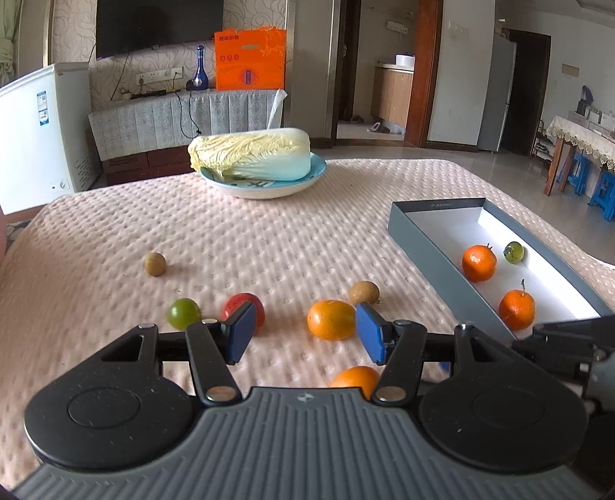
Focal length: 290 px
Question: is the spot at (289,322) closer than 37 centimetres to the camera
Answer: yep

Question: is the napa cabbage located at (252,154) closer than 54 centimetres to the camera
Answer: yep

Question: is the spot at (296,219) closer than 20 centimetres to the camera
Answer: nope

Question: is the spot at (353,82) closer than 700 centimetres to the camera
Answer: yep

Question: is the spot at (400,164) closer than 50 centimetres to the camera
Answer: nope

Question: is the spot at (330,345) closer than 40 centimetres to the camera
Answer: yep

